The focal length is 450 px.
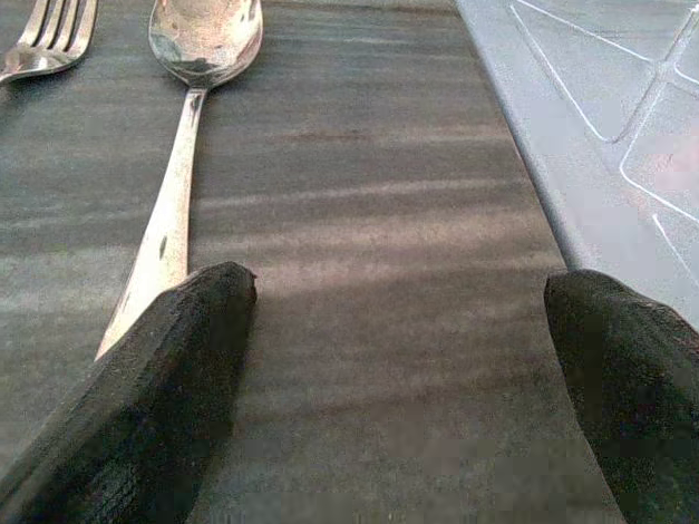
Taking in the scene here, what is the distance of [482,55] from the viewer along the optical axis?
0.189 meters

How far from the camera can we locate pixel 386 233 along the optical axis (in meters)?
0.119

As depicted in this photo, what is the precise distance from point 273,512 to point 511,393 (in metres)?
0.054

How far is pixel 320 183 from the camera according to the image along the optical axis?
128 mm

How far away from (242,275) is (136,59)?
4.10 inches

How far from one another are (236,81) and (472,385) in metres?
0.123

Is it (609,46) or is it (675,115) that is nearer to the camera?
(675,115)

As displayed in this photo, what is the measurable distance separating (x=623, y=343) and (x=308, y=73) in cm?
13.5

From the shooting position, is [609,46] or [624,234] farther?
[609,46]

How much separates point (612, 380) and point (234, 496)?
67 mm

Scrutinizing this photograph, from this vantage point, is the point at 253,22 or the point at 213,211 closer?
the point at 213,211

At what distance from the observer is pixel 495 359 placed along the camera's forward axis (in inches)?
3.98

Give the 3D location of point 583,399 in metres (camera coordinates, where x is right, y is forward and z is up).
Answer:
(0.044, 0.084, -0.026)

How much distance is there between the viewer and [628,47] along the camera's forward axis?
0.214 metres

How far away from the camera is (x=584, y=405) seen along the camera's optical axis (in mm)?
83

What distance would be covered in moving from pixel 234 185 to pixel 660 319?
0.102m

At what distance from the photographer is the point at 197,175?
124 millimetres

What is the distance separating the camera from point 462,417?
0.304 ft

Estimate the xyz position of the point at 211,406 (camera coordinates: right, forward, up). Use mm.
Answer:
(-24, 77, -25)

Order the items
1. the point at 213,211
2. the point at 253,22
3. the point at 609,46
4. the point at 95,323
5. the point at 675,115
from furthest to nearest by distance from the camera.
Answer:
the point at 609,46 > the point at 675,115 > the point at 253,22 > the point at 213,211 > the point at 95,323

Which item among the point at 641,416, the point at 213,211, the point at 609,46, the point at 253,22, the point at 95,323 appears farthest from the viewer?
the point at 609,46

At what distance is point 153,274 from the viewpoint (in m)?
0.103

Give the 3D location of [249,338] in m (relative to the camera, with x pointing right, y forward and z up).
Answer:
(-0.022, 0.098, -0.016)
